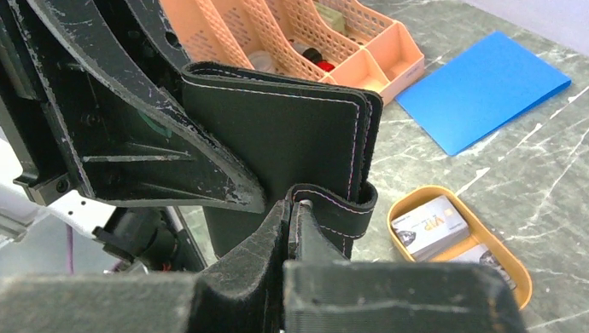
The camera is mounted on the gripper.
In this image, is the spot at pixel [465, 230] over 700 millimetres away from the camera? Write 1 for yes and 0 for no.
0

The spot at pixel [384, 209] and the spot at pixel [104, 40]: which is further from the camera?
The spot at pixel [384, 209]

Calculate the distance from the spot at pixel [566, 183] to the spot at pixel [83, 311]. Answer in millimeters. Don't use digits.
Six hundred ten millimetres

Give me the range from the camera to the spot at pixel [566, 183]. Answer in millimeters. Don't use digits.
Four hundred ninety-six millimetres

Tell me the distance from the viewpoint to the spot at pixel [167, 256]. Answer in millimeters. Don't use digits.
Five hundred ninety-nine millimetres

